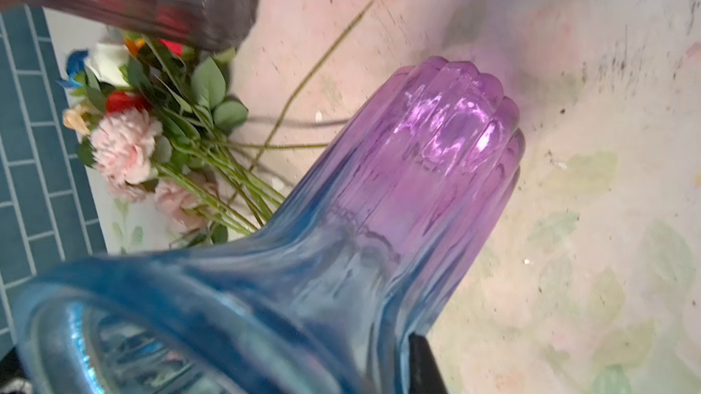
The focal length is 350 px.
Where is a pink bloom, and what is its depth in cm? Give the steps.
Pixel: (125, 134)
Edge pixels: (121, 112), (135, 183)
Apparent size = √((135 − 121)² + (183 − 112)²) = 72 px
True size ≈ 7.1 cm
Distance = focal length × true size / apparent size = 350 × 7.1 / 72 = 34.5 cm
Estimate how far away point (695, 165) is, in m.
0.23
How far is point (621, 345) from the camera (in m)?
0.26
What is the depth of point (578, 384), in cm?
28.0
